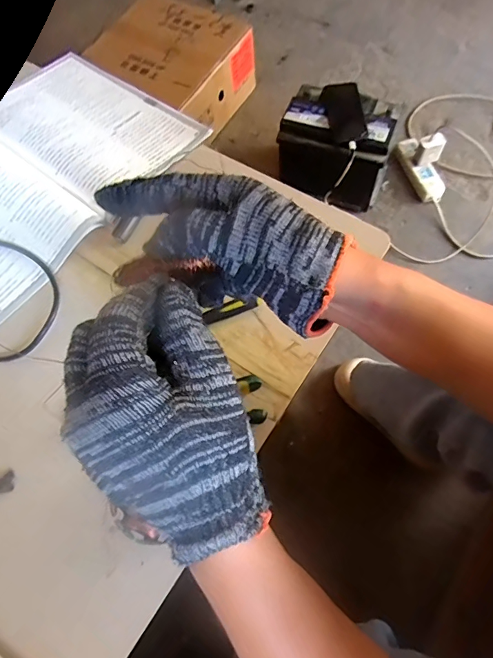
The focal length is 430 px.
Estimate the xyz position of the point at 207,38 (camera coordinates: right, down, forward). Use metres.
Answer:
(-0.091, -0.686, 1.040)

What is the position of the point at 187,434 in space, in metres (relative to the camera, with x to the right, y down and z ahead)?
(-0.026, 0.047, 0.187)

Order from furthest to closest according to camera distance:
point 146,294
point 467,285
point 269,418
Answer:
point 467,285 > point 269,418 > point 146,294

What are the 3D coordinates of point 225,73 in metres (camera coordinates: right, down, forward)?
(-0.050, -0.616, 1.056)

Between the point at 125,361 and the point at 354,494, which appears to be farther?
the point at 354,494

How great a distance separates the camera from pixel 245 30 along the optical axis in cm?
105.9

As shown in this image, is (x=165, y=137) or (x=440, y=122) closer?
(x=165, y=137)

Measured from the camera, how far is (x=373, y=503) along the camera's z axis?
78.3 centimetres

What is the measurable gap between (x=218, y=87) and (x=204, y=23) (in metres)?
0.165

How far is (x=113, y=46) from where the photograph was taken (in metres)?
1.048

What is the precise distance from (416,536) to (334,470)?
0.177 metres

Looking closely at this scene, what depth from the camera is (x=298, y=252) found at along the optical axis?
0.230 m

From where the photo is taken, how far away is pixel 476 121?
1074 millimetres

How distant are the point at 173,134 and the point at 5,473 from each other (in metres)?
0.441

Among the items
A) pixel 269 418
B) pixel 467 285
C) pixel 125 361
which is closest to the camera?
pixel 125 361

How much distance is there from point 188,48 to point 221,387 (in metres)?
1.084

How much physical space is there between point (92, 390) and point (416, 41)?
140.6 centimetres

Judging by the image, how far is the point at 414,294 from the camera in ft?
0.818

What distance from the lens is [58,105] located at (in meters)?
0.593

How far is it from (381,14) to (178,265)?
4.422 ft

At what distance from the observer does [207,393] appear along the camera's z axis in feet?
0.651

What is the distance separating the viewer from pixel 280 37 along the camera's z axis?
1.249 meters

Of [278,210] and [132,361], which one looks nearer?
[132,361]
